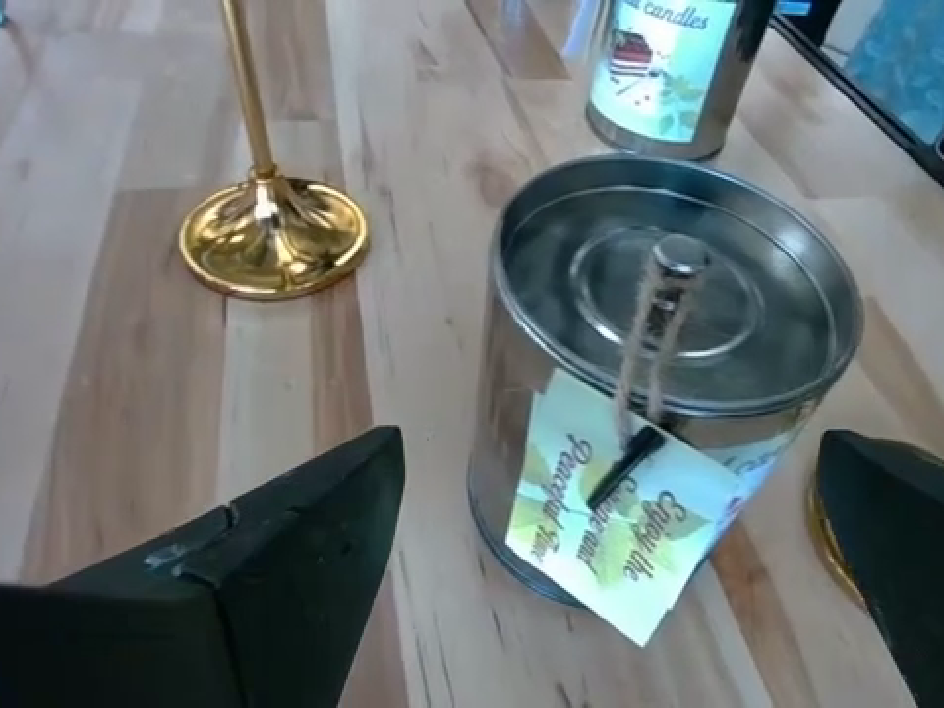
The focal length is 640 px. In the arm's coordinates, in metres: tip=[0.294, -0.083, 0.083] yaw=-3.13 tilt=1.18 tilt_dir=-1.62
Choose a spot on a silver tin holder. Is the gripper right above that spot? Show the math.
Silver tin holder: pixel (671, 374)
Going straight down, the gripper lands at: (615, 472)
Offset right in the picture ≈ 0.007 m
Offset up in the picture ≈ 0.011 m
Picture right, in the arm's axes = (cos(yaw), sin(yaw)) = (cos(-3.13), sin(-3.13)) = (-1.000, -0.012)
Picture up, in the arm's axes = (-sin(yaw), cos(yaw)) = (0.012, -1.000)
Move = offset right · picture right + offset up · picture up = 0.007 · (-1.000, -0.012) + 0.011 · (0.012, -1.000) = (-0.007, -0.011) m
Goal = tip + move = (0.294, -0.083) + (-0.007, -0.011) = (0.287, -0.094) m
Length of the move = √((-0.007)² + (-0.011)²) = 0.013 m
Lined up (within 0.02 m)? 0.013 < 0.02, so yes
